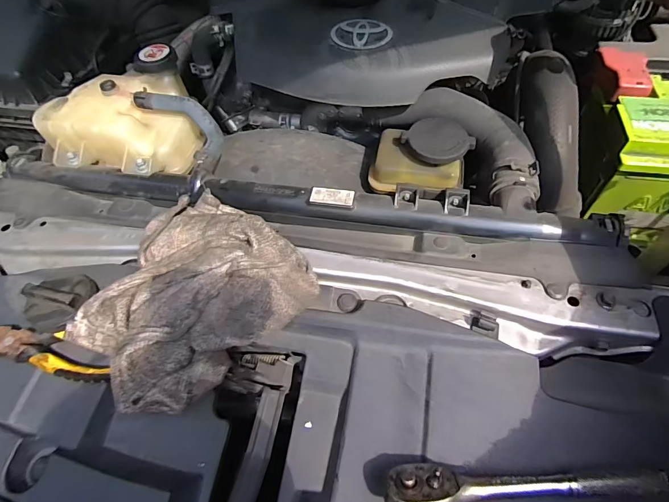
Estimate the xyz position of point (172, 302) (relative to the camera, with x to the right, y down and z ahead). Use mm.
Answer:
(-143, 45, 350)

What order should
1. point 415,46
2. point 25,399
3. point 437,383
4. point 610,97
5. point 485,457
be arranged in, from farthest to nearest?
1. point 610,97
2. point 415,46
3. point 25,399
4. point 437,383
5. point 485,457

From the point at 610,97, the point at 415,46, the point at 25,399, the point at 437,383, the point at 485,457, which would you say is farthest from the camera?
the point at 610,97

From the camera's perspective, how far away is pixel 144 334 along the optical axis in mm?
332

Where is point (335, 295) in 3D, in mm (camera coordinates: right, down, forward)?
(3, 41, 364)

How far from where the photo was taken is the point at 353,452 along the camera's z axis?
300 millimetres

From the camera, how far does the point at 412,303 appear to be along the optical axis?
0.352m

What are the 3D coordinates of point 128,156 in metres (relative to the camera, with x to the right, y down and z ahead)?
(-0.240, -0.112, 0.454)

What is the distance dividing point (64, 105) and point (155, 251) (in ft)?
0.823

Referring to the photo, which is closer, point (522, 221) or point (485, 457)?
point (485, 457)

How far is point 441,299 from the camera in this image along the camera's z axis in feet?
1.132

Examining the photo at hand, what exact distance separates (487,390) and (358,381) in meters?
0.104

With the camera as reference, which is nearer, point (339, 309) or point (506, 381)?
point (506, 381)

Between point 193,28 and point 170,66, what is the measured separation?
13.4cm

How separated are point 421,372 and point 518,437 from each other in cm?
8.4

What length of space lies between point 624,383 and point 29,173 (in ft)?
2.164

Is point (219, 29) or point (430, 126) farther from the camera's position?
point (219, 29)

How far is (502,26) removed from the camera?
1.450ft

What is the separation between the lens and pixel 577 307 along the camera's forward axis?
1.058ft

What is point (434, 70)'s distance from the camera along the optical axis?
44.0 centimetres

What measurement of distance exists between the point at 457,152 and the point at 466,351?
0.669ft

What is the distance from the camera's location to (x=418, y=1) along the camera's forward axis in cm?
46.7

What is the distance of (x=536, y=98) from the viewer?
440 mm
